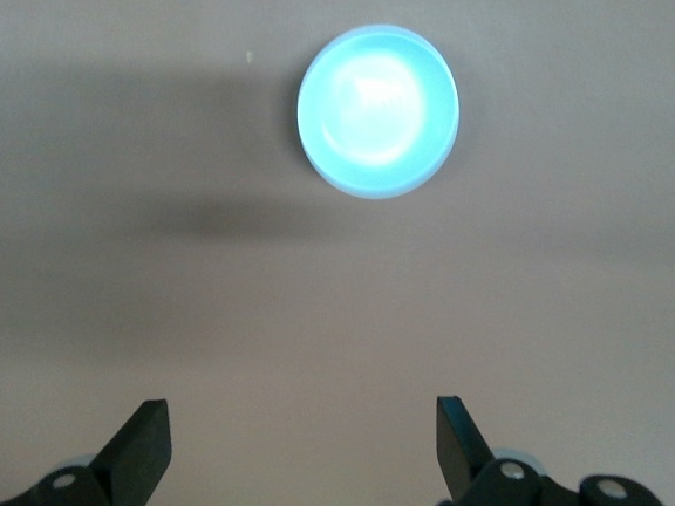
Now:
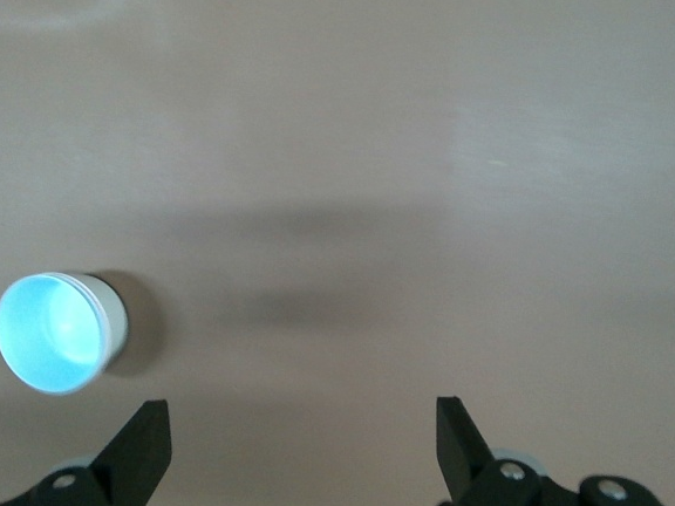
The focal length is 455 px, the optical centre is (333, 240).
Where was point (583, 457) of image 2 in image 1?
[333, 355]
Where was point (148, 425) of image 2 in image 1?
on the gripper
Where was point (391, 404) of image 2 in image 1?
[150, 314]
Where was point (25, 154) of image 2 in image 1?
out of view
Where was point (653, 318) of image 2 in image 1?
[399, 230]
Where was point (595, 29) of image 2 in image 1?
out of view
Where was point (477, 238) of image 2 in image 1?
[232, 142]
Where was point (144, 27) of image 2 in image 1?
out of view
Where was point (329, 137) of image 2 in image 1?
[49, 2]
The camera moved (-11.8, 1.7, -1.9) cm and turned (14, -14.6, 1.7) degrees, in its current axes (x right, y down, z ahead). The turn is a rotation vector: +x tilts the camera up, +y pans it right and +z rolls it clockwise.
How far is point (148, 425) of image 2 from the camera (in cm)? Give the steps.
Same point in image 1: it moves with the camera, so can't triangulate
Depth: about 13.3 cm
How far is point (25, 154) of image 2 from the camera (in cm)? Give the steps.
Same point in image 1: out of view, so can't triangulate
Depth: about 49.6 cm
